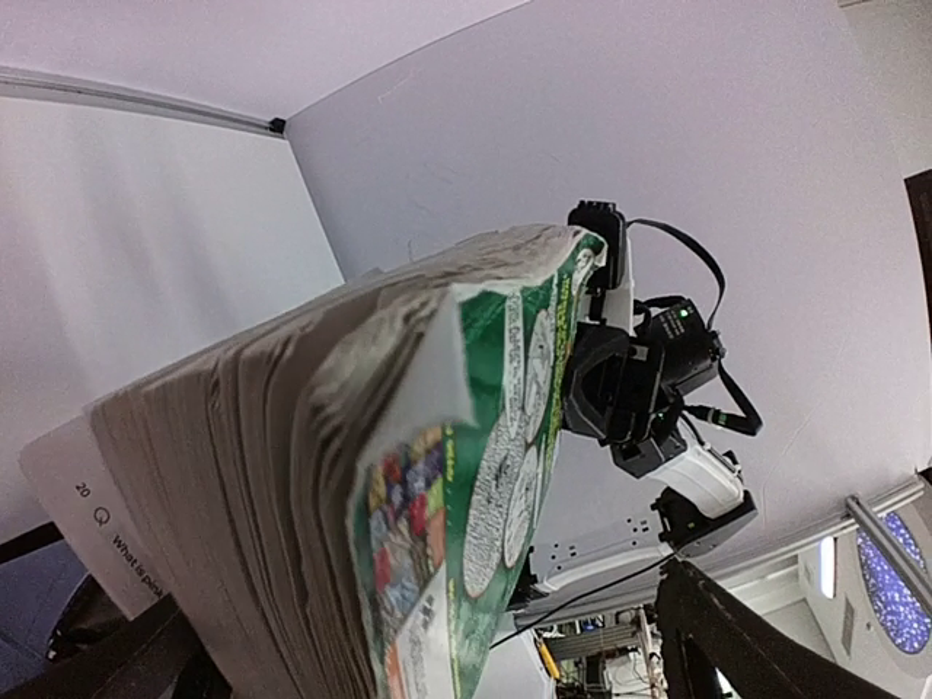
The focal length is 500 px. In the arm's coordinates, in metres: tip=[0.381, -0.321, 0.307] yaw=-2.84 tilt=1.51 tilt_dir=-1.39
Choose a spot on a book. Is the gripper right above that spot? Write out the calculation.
Book: at (328, 479)
Going straight down, the gripper lands: left of the image
Error right in the image ≈ -0.050 m, ignoring height (the point only appears right of the landing spot because of the viewpoint)
Error up in the image ≈ -0.011 m
Image right, in the arm's axes = (cos(yaw), sin(yaw)) = (cos(-2.84), sin(-2.84)) = (-0.955, -0.297)
Image up, in the arm's axes = (-sin(yaw), cos(yaw)) = (0.297, -0.955)
Move = error right · image right + error up · image up = -0.050 · (-0.955, -0.297) + (-0.011) · (0.297, -0.955) = (0.044, 0.025) m
New position = tip + move = (0.381, -0.321) + (0.044, 0.025) = (0.425, -0.296) m
Length of the move = √(0.044² + 0.025²) = 0.051 m
Lined up (within 0.02 m)? 0.051 ≥ 0.02, so no
